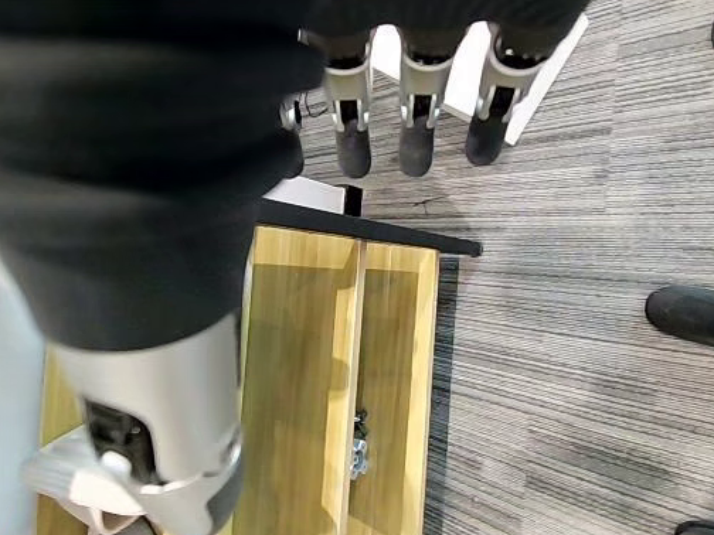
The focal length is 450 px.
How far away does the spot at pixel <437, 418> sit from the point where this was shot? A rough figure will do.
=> Maybe 80 cm.
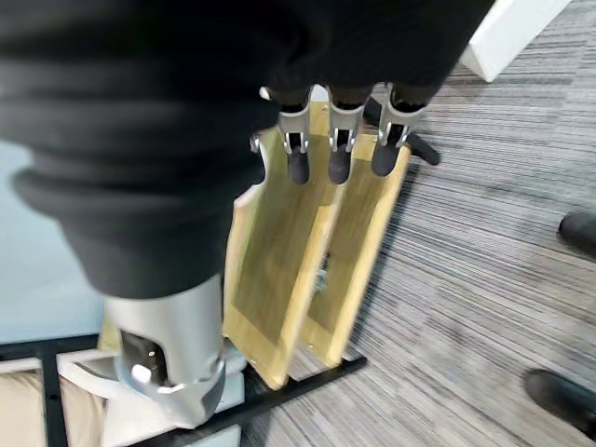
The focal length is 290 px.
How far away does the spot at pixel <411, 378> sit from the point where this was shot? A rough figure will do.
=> Maybe 67 cm.
